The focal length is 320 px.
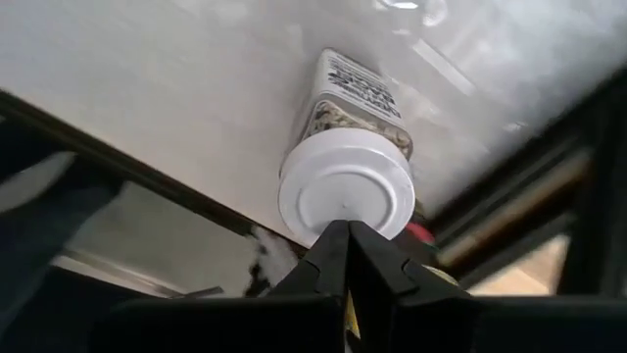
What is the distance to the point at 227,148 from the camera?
21.4cm

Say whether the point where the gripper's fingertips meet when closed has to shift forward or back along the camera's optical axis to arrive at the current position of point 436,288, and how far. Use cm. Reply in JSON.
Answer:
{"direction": "back", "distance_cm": 4.7}

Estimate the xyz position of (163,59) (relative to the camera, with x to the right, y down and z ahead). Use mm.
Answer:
(-90, -68, 182)

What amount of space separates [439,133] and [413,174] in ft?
0.109

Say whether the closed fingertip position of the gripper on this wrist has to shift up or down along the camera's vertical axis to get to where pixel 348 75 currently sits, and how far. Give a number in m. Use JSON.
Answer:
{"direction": "up", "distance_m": 0.063}

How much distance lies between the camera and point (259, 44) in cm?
17.6

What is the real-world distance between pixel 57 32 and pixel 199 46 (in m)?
0.079

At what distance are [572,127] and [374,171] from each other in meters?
0.171

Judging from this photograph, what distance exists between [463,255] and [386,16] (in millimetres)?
180

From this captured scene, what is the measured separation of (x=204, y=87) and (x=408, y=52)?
0.120 meters

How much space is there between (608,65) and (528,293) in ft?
0.624

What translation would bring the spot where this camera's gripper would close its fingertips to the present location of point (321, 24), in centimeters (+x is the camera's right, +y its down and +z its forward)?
(-0.9, -10.1, 6.0)

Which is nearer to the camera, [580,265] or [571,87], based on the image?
[580,265]

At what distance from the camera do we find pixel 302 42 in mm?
175

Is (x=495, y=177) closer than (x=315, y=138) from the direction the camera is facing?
No

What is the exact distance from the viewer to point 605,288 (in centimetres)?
14.6

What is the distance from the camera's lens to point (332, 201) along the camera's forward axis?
0.100 metres

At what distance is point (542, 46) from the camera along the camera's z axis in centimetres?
17.2

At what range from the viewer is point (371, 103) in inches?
4.84

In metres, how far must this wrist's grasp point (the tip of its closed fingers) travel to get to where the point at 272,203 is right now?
0.139

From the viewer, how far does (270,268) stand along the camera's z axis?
25.9cm

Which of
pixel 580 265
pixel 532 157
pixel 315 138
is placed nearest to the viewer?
pixel 315 138

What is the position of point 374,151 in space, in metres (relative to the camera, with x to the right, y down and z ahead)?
(0.016, -0.008, 0.093)

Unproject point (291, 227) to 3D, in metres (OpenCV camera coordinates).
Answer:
(-0.009, 0.016, 0.106)

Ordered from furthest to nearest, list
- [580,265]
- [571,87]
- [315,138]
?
1. [571,87]
2. [580,265]
3. [315,138]

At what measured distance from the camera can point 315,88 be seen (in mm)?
121

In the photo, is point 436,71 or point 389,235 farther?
point 436,71
